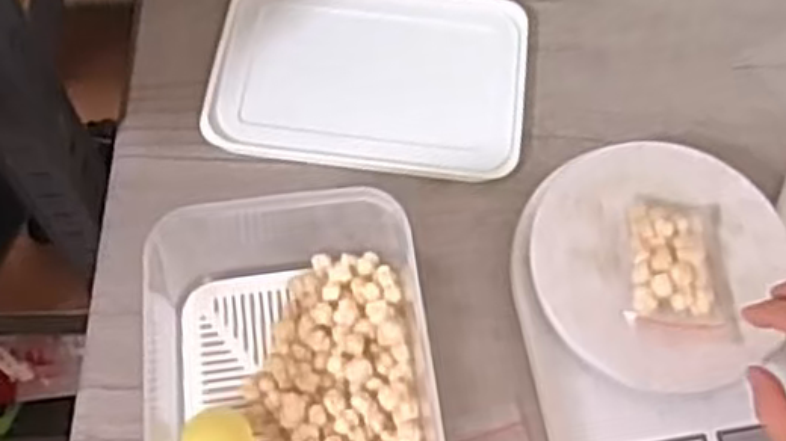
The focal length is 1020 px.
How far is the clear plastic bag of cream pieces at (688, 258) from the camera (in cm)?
51.4
